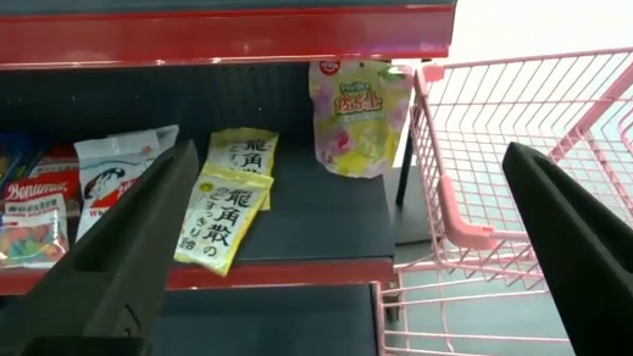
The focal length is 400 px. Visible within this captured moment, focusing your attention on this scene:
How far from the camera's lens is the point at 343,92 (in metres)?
0.666

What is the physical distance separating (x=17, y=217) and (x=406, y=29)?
0.689 m

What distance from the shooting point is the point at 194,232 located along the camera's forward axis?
644mm

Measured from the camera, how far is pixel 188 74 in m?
0.720

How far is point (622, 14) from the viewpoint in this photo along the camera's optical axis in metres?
2.227

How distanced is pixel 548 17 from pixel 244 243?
2323mm

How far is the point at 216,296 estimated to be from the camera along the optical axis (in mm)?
1013

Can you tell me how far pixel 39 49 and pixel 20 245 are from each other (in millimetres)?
466

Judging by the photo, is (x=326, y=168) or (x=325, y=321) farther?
(x=325, y=321)

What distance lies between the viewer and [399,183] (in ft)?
4.426

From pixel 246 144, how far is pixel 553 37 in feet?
6.723

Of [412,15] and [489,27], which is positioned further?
[489,27]

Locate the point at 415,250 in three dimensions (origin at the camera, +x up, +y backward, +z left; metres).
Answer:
(-0.222, -1.239, -0.302)

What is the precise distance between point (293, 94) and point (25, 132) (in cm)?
54.6

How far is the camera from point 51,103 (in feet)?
2.492

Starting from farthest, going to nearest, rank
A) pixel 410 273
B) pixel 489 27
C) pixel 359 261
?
pixel 489 27, pixel 410 273, pixel 359 261

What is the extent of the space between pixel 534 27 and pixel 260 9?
92.03 inches

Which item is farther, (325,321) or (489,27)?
(489,27)

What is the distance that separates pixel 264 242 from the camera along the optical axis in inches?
26.05

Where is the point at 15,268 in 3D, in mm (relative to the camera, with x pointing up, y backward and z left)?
(-142, -636, 472)

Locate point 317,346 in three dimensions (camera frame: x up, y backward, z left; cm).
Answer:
(-38.8, -93.6, -0.3)

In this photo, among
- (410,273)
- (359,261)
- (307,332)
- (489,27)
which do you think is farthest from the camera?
(489,27)

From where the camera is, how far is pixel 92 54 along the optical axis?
0.324 meters
